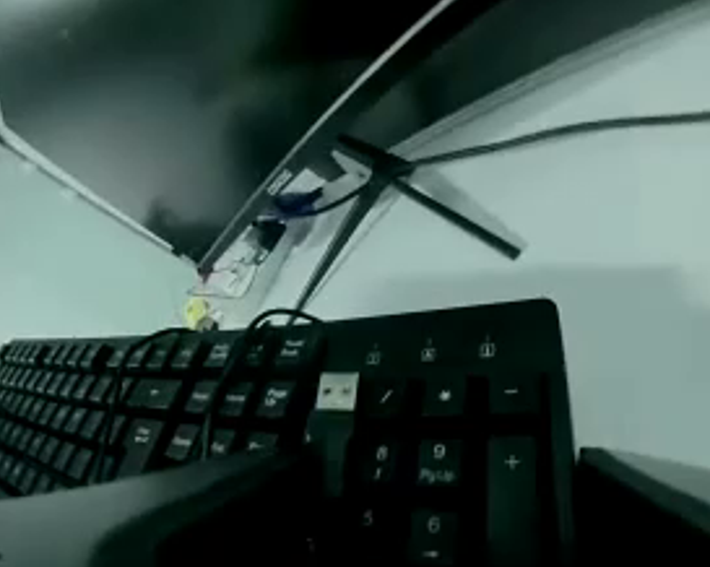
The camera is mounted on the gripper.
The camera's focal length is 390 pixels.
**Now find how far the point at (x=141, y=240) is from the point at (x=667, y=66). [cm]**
293.5

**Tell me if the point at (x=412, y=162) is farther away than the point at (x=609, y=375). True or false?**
True

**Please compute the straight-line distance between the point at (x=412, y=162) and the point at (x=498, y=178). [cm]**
13.0

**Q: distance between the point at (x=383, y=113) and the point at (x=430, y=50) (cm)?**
22.0

